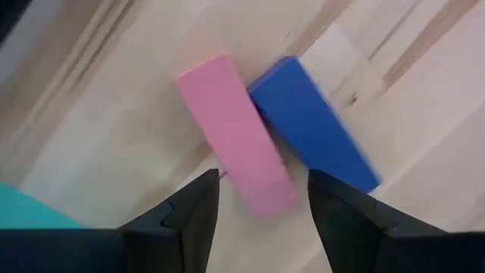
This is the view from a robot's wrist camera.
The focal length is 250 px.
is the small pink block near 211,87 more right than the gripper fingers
No.
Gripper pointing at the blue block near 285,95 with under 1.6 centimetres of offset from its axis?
No.
